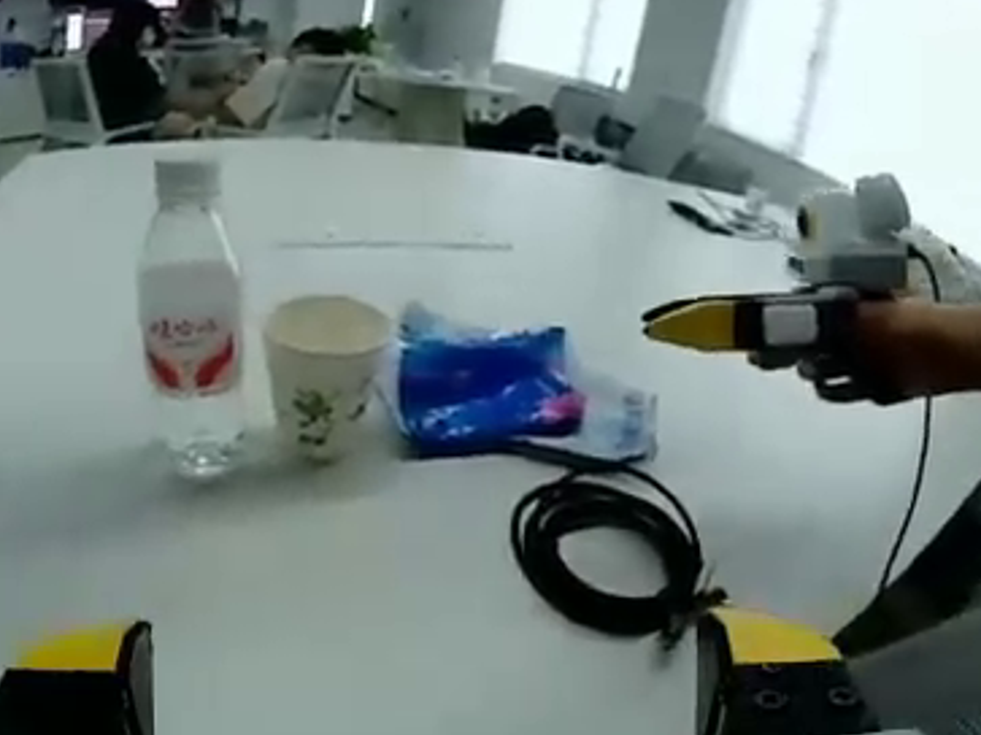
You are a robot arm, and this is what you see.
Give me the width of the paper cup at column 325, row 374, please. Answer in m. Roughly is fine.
Just about 0.06 m.
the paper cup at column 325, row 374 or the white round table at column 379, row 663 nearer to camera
The closer one is the white round table.
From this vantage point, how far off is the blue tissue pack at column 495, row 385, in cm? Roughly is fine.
Estimated at 39 cm.
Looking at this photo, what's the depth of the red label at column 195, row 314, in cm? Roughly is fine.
Maybe 26 cm.
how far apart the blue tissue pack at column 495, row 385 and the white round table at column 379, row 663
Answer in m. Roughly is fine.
Best guess: 0.21 m.
